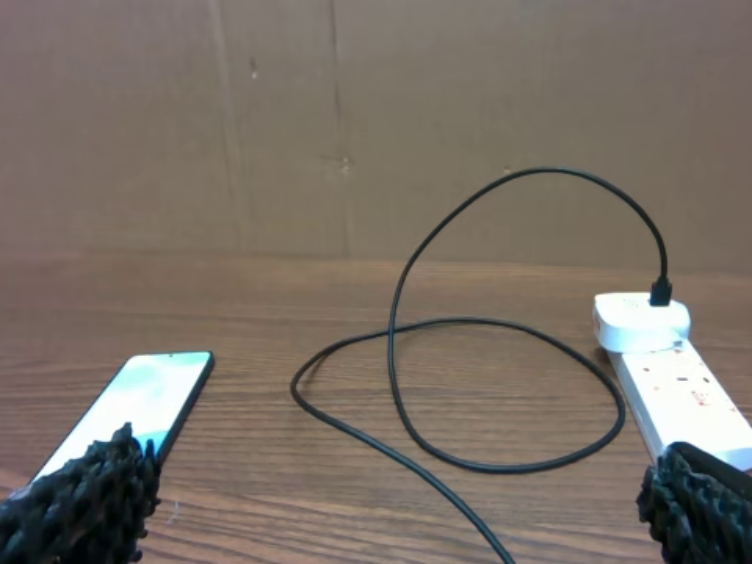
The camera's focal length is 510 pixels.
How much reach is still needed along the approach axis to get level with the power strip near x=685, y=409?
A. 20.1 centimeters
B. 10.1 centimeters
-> A
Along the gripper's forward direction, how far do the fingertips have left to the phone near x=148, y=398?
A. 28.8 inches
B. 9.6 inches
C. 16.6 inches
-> B
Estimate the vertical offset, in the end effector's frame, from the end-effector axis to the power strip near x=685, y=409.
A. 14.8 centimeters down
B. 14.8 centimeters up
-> A
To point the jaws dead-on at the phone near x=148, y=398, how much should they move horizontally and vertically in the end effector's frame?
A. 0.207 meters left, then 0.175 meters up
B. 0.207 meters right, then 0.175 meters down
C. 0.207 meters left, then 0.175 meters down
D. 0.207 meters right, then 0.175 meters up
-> C
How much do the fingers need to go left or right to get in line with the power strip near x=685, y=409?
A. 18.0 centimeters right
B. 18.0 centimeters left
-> A
